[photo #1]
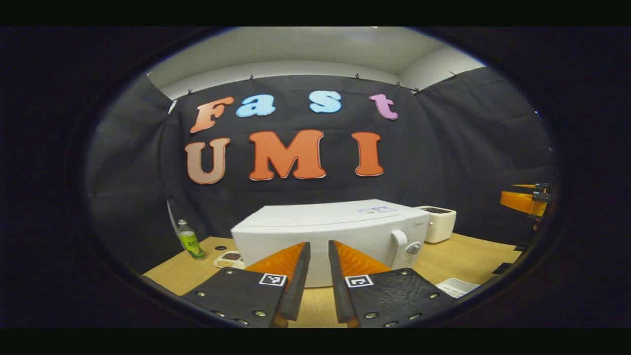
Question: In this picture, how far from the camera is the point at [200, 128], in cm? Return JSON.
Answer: {"value_cm": 64.8}

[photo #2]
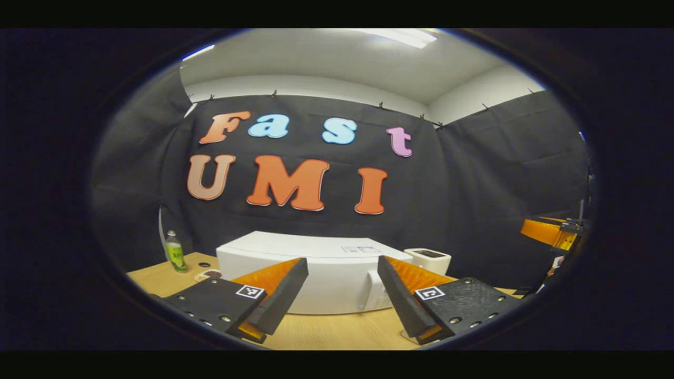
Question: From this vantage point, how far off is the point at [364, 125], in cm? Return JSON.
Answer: {"value_cm": 80.4}

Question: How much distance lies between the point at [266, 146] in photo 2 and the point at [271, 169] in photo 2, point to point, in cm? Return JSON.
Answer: {"value_cm": 13.4}

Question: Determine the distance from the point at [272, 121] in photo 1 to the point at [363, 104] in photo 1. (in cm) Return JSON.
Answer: {"value_cm": 47.9}

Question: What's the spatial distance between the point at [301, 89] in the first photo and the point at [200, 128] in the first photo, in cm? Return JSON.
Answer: {"value_cm": 59.3}

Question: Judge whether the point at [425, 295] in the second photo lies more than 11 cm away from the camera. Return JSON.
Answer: {"value": false}

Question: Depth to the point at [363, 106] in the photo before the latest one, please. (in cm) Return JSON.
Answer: {"value_cm": 71.4}

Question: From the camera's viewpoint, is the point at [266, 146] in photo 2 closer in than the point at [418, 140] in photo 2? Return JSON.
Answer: {"value": true}

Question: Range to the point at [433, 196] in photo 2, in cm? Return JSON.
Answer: {"value_cm": 77.3}

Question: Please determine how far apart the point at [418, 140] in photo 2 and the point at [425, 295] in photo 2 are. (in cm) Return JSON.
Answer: {"value_cm": 99.1}

